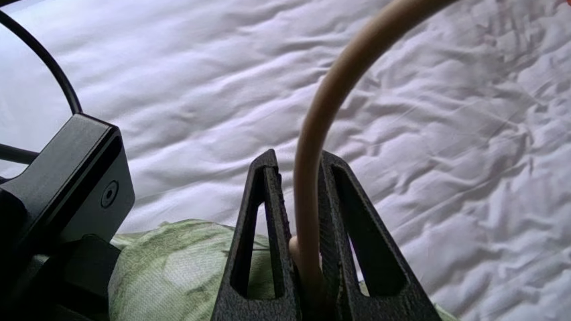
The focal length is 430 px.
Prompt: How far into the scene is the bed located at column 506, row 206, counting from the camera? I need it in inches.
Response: Seen from the camera, the bed located at column 506, row 206 lies at a depth of 21.8 in.

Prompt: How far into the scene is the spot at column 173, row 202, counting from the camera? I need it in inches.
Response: Seen from the camera, the spot at column 173, row 202 lies at a depth of 20.5 in.

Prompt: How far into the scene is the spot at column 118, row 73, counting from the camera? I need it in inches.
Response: Seen from the camera, the spot at column 118, row 73 lies at a depth of 23.3 in.

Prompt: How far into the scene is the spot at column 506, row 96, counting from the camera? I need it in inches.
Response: Seen from the camera, the spot at column 506, row 96 lies at a depth of 24.7 in.

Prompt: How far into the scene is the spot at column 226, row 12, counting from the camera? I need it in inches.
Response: Seen from the camera, the spot at column 226, row 12 lies at a depth of 25.6 in.

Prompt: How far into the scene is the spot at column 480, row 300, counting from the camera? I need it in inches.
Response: Seen from the camera, the spot at column 480, row 300 lies at a depth of 19.7 in.

